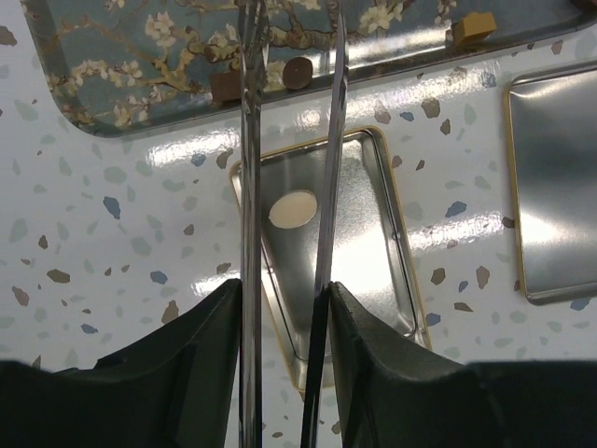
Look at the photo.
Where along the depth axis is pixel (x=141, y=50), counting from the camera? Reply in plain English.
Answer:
The camera is 288 mm from pixel (x=141, y=50).
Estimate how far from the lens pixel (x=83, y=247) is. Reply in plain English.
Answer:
323 mm from the camera.
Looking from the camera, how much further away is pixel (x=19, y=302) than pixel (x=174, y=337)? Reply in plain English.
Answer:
I'd say 247 mm.
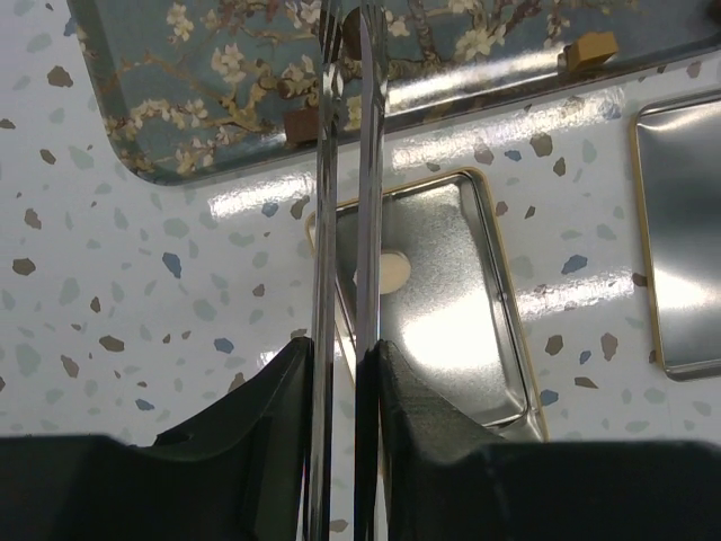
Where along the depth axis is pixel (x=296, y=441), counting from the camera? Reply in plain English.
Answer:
The camera is 109 mm from pixel (x=296, y=441).
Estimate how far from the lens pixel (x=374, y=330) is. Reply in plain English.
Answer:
140 mm from the camera.
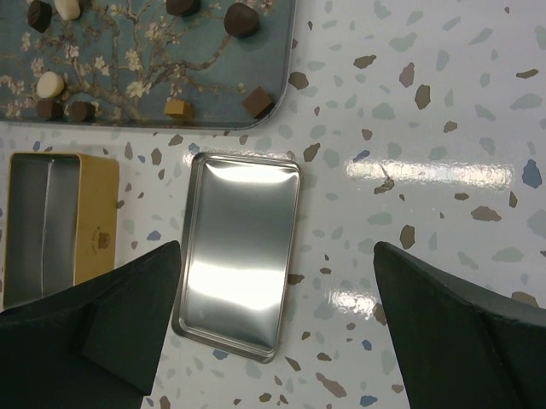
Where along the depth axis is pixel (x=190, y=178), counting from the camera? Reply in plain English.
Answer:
The camera is 351 mm from pixel (x=190, y=178).
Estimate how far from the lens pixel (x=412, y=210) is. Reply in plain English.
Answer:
283 mm from the camera.
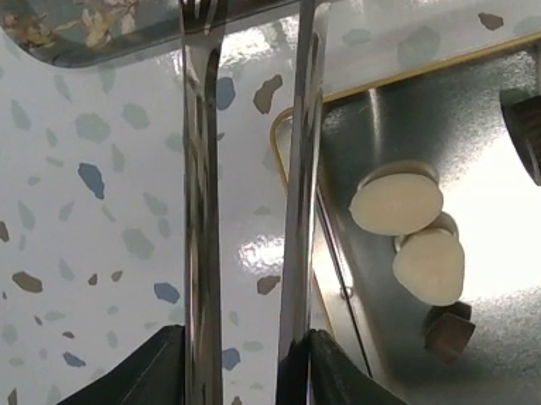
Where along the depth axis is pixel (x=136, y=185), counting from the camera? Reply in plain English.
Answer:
The camera is 294 mm from pixel (x=136, y=185).
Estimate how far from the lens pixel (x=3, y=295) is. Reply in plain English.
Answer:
339 mm from the camera.
